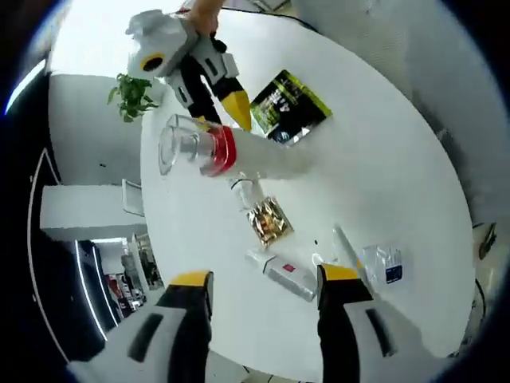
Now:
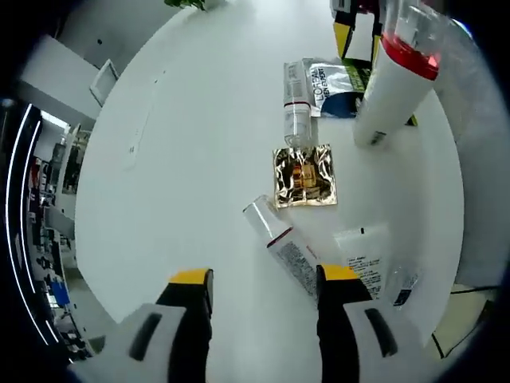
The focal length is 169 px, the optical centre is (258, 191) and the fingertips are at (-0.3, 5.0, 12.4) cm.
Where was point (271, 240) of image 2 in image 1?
[263, 269]
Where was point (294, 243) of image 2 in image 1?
[272, 268]
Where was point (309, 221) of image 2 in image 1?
[283, 248]
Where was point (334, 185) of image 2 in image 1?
[285, 219]
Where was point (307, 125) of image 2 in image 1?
[252, 190]
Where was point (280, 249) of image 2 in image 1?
[268, 273]
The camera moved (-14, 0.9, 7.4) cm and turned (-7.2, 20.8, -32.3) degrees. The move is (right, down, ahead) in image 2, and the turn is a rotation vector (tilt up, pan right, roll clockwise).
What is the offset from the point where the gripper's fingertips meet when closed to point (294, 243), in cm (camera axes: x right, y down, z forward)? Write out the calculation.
Same point in image 1: (272, 268)
Lens distortion: small
Without the rotation = (272, 268) rotated by (7.2, -20.8, 32.3) degrees = (173, 228)
Shift in x = 173 - 294 = -121 px
Pixels from centre = 173 - 258 = -85 px
Depth = (focal length * move right - pixels from centre * move ahead) / shift = (169 * (-14) - (-85) * 7.4) / (-121) = (-2366 - (-629)) / (-121) = -1737 / (-121) = 14.4 cm
Right of the camera ≈ 3.2 cm
Down from the camera ≈ 4.7 cm
From the fingertips = (right, down, depth) - fingertips = (3.2, 4.7, 14.4) - (-0.3, 5.0, 12.4) = (3.5, -0.3, 2.0) cm
If I closed now, would that point be between the fingertips? no
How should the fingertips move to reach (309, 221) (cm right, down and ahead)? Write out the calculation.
Same point in image 1: (283, 248)
Lens distortion: small
Without the rotation = (283, 248) rotated by (7.2, -20.8, 32.3) degrees = (195, 215)
Shift in x = 195 - 309 = -114 px
Pixels from centre = 195 - 258 = -63 px
Depth = (focal length * move right - pixels from centre * move ahead) / shift = (169 * (-14) - (-63) * 7.4) / (-114) = (-2366 - (-466.2)) / (-114) = -1899.8 / (-114) = 16.7 cm
Right of the camera ≈ 5.2 cm
Down from the camera ≈ 3.1 cm
From the fingertips = (right, down, depth) - fingertips = (5.2, 3.1, 16.7) - (-0.3, 5.0, 12.4) = (5.5, -1.9, 4.3) cm
If I closed now, would that point be between the fingertips? no
